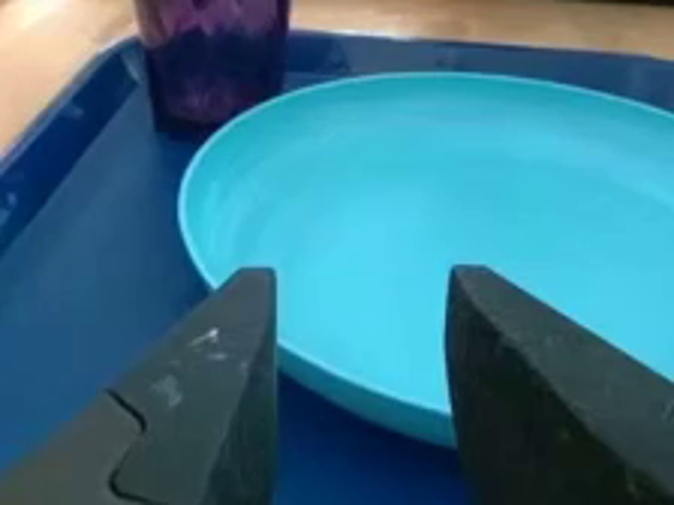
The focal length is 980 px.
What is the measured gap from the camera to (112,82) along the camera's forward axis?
507mm

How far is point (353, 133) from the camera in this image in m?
0.449

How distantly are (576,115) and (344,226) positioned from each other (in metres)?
0.130

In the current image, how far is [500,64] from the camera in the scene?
53.6 cm

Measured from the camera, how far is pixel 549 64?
21.00 inches

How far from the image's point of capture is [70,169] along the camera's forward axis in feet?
1.469

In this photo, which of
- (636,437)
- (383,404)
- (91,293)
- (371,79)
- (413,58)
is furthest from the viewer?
(413,58)

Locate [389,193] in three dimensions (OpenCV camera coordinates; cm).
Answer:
(2.2, -2.6, 42.9)

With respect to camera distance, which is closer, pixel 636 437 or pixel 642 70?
pixel 636 437

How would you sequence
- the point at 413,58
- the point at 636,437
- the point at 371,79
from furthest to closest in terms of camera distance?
the point at 413,58 > the point at 371,79 > the point at 636,437

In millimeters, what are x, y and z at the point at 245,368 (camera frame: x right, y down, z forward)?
(-8, 9, 81)

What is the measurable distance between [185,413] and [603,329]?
30.4 centimetres

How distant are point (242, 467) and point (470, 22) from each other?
59.6cm

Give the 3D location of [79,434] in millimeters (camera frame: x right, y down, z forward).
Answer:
(-18, 13, 69)

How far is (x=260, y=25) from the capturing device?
0.450m

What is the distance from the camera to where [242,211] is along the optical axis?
0.391 m

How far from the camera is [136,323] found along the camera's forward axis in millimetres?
355

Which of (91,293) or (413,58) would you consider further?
(413,58)

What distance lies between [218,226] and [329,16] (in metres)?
0.315

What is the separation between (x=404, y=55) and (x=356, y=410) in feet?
0.973

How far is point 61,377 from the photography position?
327mm

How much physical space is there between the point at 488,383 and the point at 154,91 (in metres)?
0.402
